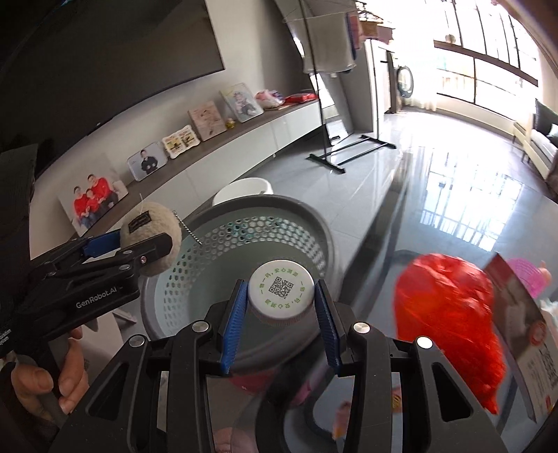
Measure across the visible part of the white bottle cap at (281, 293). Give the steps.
Real size ≈ 3.8 cm
Edges: (281, 259), (281, 325)
Size in the image = 325 - 259 = 66 px
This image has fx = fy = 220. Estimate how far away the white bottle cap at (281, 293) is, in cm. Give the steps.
Distance = focal length · real size / size in the image = 220 · 3.8 / 66 = 12.7 cm
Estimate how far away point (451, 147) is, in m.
1.330
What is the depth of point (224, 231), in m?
0.365
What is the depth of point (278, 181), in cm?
126.8
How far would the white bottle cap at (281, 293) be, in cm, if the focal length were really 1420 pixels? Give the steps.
Distance = focal length · real size / size in the image = 1420 · 3.8 / 66 = 81.8 cm
